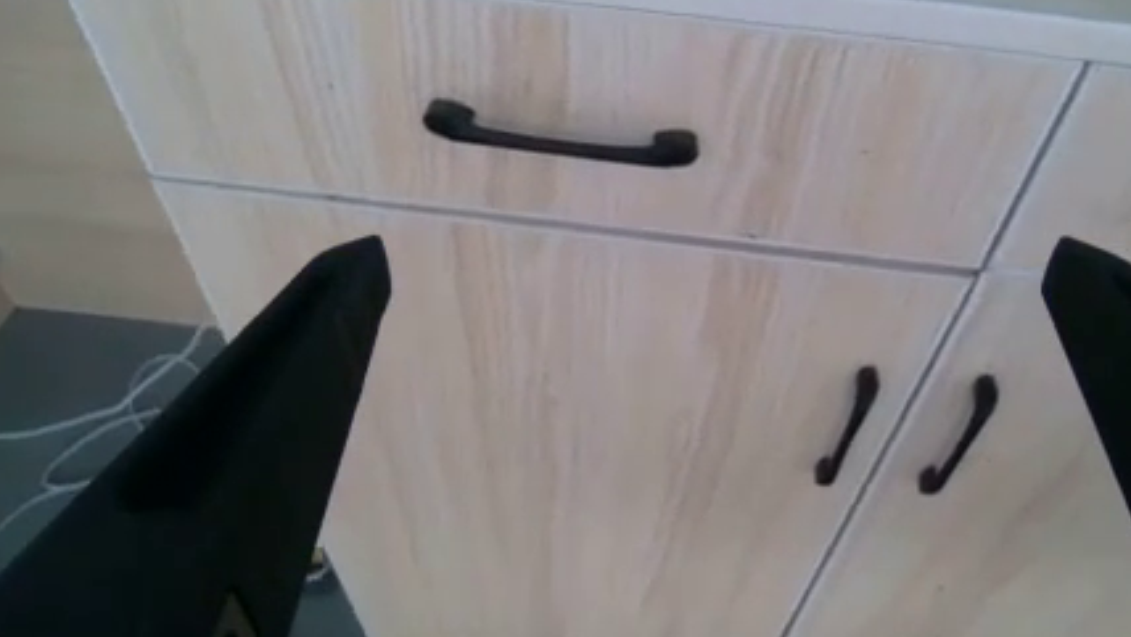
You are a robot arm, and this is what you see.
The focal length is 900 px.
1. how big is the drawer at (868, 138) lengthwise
43.3 cm
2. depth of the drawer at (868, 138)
40.9 cm
